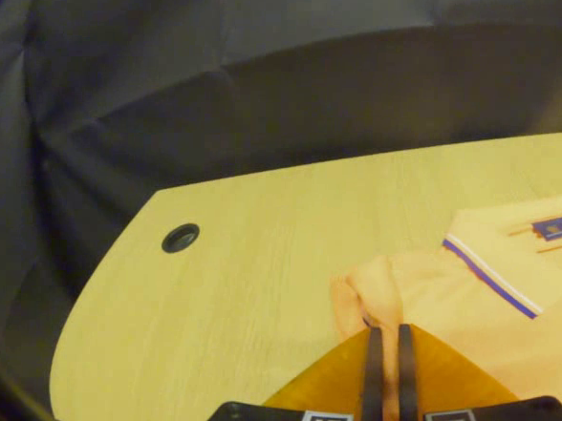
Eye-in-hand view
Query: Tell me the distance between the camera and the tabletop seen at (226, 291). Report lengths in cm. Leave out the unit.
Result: 26
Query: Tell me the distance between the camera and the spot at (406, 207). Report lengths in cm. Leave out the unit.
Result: 28
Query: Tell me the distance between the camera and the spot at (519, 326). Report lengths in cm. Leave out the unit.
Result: 13
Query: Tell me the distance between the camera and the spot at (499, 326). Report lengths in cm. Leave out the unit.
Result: 13
